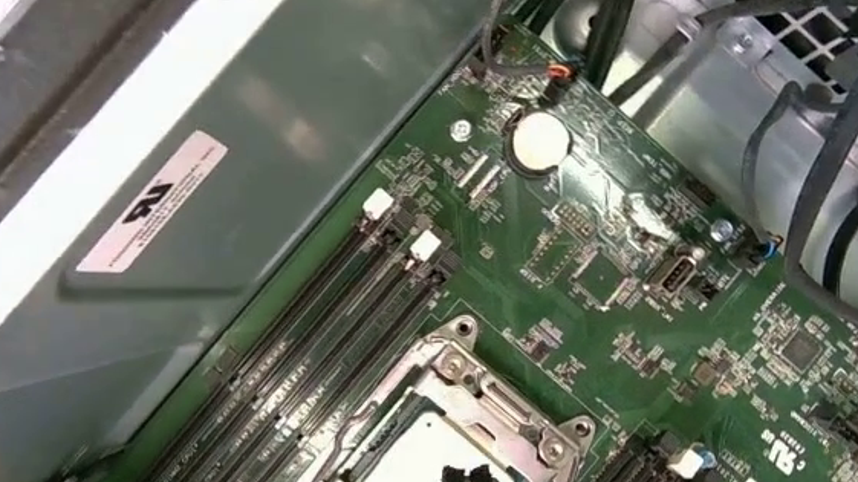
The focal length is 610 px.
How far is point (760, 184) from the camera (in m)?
0.237
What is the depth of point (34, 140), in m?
0.063
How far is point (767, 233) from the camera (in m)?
0.195
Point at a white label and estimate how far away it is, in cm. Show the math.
Position in the image: (188, 167)
Opposite edges: (96, 273), (212, 138)
Size in the image = √((212 - 96)² + (273 - 138)²) = 178 px
Real size ≈ 3.1 cm
Distance = focal length · real size / size in the image = 610 · 3.1 / 178 = 10.6 cm
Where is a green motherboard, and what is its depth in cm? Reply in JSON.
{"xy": [623, 300], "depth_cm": 22.1}
